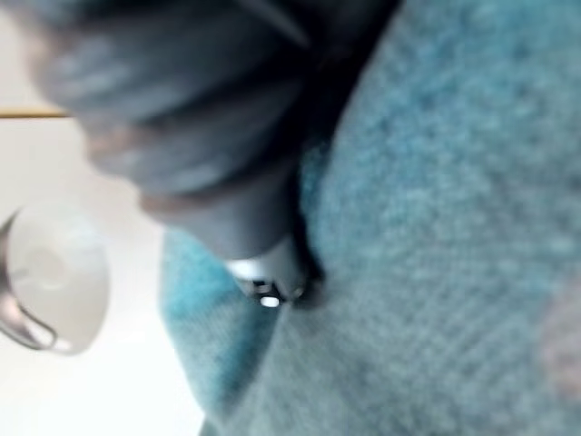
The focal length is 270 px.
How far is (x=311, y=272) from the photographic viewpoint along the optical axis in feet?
0.266

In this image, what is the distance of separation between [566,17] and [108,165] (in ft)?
0.247

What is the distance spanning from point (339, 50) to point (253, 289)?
0.064m

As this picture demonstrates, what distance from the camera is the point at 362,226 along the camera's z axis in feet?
0.208

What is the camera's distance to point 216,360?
9.7cm

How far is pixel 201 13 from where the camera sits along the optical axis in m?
0.041

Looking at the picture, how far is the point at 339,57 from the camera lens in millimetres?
64

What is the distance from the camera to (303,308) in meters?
0.083

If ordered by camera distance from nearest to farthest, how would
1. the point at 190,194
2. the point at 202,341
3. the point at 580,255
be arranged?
the point at 580,255 → the point at 190,194 → the point at 202,341

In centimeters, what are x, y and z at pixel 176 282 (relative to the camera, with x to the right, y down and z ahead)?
(-3.6, 1.8, 9.3)

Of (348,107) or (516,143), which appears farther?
(348,107)

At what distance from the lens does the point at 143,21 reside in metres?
0.038

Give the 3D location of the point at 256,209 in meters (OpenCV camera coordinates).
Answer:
(-0.006, -0.004, 0.062)

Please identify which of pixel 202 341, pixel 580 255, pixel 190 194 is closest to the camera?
pixel 580 255

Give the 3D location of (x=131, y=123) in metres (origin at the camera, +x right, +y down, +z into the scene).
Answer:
(-0.026, -0.018, 0.047)

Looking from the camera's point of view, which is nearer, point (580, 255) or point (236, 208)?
point (580, 255)

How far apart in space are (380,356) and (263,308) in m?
0.042

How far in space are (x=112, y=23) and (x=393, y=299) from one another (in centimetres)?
6.7

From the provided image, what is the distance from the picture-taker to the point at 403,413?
6.0cm

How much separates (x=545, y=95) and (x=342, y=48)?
0.040 m

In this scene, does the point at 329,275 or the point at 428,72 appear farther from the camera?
the point at 329,275

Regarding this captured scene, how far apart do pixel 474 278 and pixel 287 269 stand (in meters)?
0.044

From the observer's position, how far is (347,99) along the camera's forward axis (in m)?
0.066
